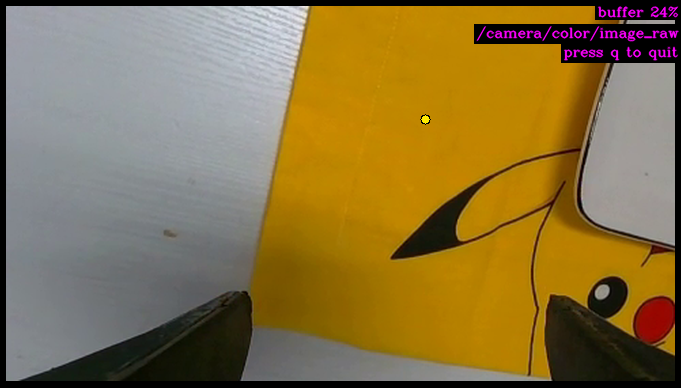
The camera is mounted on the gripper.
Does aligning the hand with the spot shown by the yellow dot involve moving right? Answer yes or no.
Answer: Yes
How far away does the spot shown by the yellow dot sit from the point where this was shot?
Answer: About 0.292 m.
